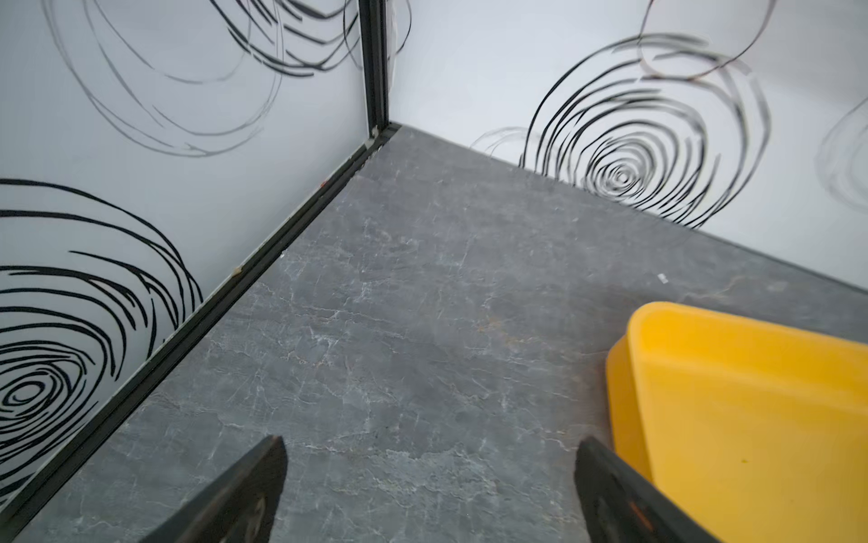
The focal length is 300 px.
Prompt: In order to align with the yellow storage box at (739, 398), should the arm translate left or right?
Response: right

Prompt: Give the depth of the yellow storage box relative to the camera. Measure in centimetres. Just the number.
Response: 31.2

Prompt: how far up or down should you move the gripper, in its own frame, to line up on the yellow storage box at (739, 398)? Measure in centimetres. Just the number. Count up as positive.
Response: -16.0

